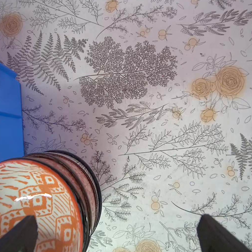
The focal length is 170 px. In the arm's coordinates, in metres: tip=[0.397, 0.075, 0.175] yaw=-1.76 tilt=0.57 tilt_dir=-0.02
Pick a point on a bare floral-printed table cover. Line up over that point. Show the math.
Bare floral-printed table cover: at (165, 119)
Going straight down, the gripper lands at: (127, 176)
Offset right in the picture: about 0.059 m
Offset up in the picture: about 0.081 m
Picture right, in the arm's axes = (cos(yaw), sin(yaw)) = (cos(-1.76), sin(-1.76)) = (-0.188, -0.982)
Picture up, in the arm's axes = (-sin(yaw), cos(yaw)) = (0.982, -0.188)
Move = offset right * picture right + offset up * picture up = 0.059 * (-0.188, -0.982) + 0.081 * (0.982, -0.188) = (0.068, -0.073) m
Goal = tip + move = (0.397, 0.075) + (0.068, -0.073) = (0.465, 0.002) m
Length of the move = sqrt(0.068^2 + (-0.073)^2) = 0.100 m
Already lined up (within 0.02 m)? 0.100 >= 0.02, so no
